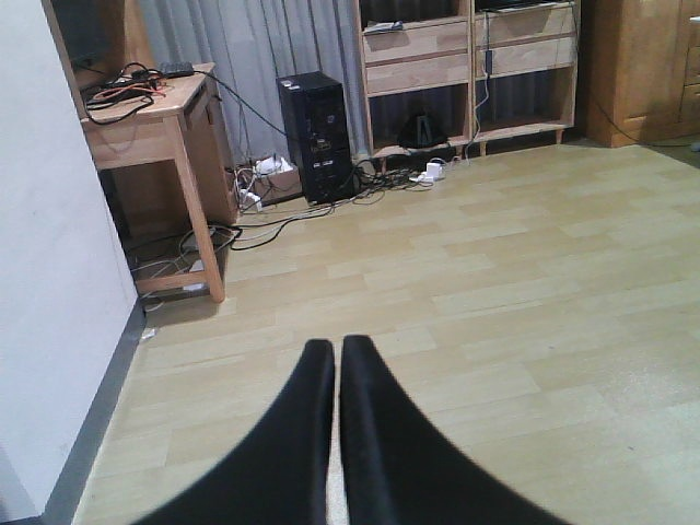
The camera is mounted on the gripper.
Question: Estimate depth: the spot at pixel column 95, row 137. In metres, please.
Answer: 1.723 m or so.

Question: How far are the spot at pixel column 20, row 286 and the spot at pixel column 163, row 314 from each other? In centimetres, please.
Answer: Looks like 84.6 cm.

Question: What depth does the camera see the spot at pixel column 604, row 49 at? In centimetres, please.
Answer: Roughly 288.4 cm.

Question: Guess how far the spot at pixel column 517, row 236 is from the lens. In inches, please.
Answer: Somewhere near 86.5 in.

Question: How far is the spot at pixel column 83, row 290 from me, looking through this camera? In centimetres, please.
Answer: 148.5 cm or so.

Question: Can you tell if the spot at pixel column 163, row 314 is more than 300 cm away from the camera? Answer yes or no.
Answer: No.

